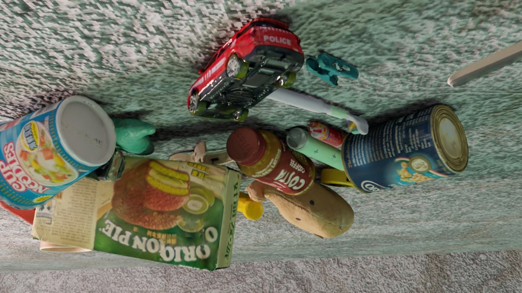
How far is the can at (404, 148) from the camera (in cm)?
57.5
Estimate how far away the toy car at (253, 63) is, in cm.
41.0
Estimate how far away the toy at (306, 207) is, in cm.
79.6
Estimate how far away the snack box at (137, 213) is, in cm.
61.6
